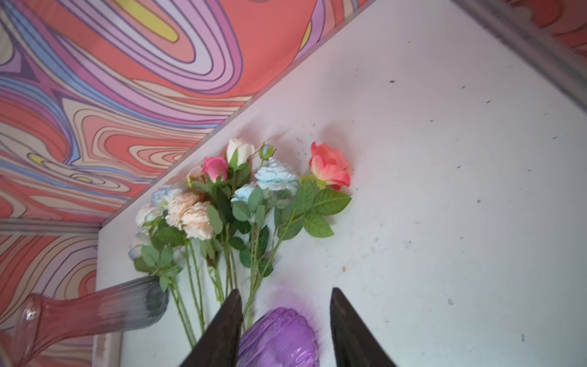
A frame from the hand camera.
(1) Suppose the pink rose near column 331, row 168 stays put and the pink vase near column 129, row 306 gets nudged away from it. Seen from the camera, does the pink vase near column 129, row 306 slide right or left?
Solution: left
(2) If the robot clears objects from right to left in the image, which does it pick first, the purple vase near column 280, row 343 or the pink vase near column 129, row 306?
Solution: the purple vase
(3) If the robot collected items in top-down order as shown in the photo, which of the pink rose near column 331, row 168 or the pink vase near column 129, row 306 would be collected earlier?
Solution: the pink rose
